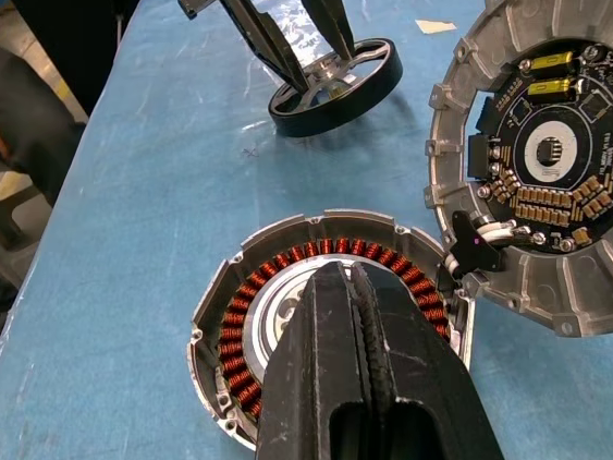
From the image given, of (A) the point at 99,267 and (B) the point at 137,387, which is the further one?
(A) the point at 99,267

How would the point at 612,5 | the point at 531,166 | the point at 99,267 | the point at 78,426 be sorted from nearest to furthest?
the point at 612,5 → the point at 531,166 → the point at 78,426 → the point at 99,267

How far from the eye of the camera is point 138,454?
15.9 centimetres

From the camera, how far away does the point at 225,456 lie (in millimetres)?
153

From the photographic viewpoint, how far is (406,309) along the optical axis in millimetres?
76

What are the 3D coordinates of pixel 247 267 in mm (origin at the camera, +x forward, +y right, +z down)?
(164, -22, 15)

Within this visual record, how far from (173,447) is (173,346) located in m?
0.043

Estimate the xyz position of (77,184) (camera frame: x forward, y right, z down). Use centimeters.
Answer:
(28.0, -15.1, -3.0)

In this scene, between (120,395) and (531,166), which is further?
(120,395)

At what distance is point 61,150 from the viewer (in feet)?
2.750

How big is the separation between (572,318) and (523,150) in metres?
0.047

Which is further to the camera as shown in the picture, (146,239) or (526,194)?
(146,239)

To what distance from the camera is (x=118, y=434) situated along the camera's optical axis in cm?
16.5

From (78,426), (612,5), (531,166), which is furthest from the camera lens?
(78,426)

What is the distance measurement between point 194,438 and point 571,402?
0.134m

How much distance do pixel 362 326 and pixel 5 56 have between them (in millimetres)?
1077

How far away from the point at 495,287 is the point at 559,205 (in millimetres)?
30

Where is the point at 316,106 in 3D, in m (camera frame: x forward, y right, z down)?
(0.238, 0.006, -0.068)

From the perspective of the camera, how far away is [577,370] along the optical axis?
0.149m

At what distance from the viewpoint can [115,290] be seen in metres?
0.214

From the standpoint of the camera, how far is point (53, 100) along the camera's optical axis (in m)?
0.856

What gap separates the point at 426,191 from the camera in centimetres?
15.0
